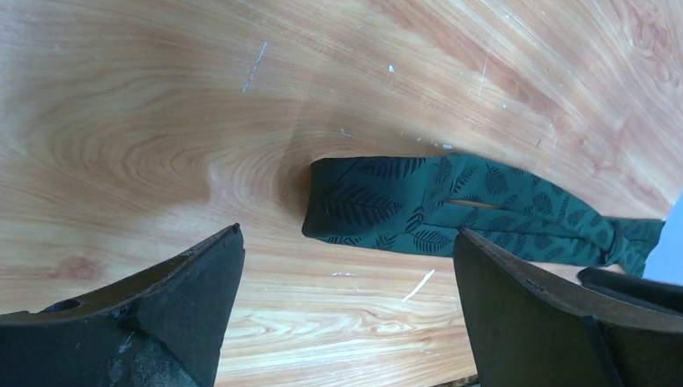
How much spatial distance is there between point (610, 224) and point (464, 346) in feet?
0.765

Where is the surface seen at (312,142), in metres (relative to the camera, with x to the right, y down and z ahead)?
(-0.014, -0.024, 0.183)

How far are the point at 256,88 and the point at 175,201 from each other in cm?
5.7

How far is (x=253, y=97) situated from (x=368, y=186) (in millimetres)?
64

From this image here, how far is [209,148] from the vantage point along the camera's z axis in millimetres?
158

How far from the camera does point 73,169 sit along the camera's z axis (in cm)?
13.5

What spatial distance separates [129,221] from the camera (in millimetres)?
152

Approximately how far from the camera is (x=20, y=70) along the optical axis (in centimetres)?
11.7

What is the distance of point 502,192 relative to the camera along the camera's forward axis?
28.1 cm

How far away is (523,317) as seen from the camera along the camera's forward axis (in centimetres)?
9.0

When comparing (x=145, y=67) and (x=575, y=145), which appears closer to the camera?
(x=145, y=67)

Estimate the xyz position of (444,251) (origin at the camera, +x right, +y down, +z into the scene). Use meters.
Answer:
(0.075, 0.042, 0.273)

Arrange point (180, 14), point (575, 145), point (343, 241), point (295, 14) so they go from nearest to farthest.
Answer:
point (180, 14) < point (295, 14) < point (343, 241) < point (575, 145)

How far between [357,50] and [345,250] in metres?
0.111

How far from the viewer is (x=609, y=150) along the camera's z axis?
37.0 cm

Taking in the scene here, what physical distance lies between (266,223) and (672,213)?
0.721 m

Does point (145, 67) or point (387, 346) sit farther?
point (387, 346)

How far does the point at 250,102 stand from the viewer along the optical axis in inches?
6.28

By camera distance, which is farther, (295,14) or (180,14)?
(295,14)

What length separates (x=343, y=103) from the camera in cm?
18.4

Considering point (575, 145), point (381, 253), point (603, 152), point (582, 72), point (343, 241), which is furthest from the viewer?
point (603, 152)

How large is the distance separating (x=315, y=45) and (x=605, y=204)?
1.345 feet

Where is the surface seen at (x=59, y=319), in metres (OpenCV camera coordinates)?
(-0.046, 0.020, 0.062)
